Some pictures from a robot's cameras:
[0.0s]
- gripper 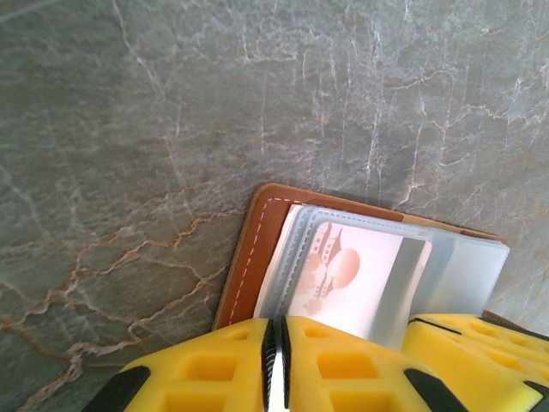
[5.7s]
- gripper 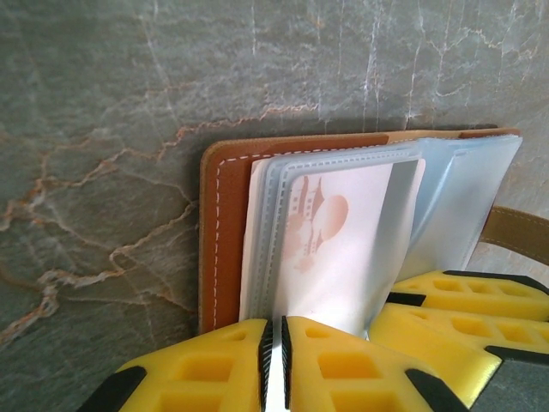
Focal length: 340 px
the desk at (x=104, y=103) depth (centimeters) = 6
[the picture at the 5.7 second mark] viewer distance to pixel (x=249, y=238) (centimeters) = 8
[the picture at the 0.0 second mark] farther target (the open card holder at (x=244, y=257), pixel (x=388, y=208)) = pixel (x=388, y=208)
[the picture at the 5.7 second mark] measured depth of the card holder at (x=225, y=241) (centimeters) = 8
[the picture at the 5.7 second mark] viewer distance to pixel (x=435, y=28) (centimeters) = 10
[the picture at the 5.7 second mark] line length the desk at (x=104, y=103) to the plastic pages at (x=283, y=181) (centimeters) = 4
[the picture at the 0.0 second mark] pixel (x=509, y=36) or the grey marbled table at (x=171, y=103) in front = grey marbled table at (x=171, y=103)
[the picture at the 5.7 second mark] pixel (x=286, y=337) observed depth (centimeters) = 8
